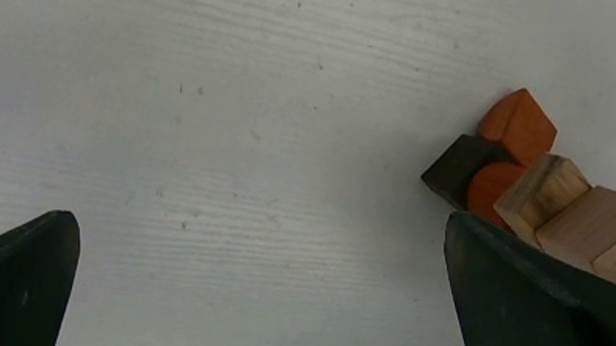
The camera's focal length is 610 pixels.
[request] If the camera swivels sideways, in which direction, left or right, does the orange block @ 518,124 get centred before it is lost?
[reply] Right
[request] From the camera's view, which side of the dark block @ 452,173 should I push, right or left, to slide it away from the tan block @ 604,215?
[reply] Right
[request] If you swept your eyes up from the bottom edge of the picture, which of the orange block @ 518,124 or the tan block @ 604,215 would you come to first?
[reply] The tan block
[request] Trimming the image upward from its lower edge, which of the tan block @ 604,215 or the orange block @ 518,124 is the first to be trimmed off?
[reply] The tan block
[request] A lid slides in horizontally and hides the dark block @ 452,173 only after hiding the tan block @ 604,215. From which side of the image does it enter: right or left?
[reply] Right
